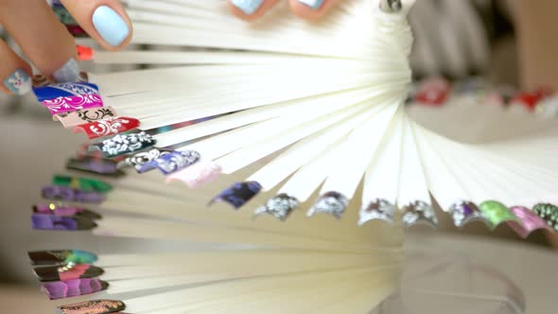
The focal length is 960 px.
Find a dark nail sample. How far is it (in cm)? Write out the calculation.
Position in the image: (67, 272)
Endpoints: (35, 273), (103, 270)
Apparent span = √((103 - 35)² + (273 - 270)²) = 68 px
Actual span ≈ 2.4 cm
Depth = focal length × actual span / apparent span = 960 × 2.4 / 68 = 33.9 cm
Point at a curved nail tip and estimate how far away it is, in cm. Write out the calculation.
Position in the image: (61, 257)
Endpoints: (29, 257), (97, 257)
Apparent span = 97 - 29 = 68 px
Actual span ≈ 2.4 cm
Depth = focal length × actual span / apparent span = 960 × 2.4 / 68 = 33.9 cm
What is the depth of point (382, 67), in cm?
34.4
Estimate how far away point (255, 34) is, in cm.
36.5
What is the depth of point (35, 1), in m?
0.344
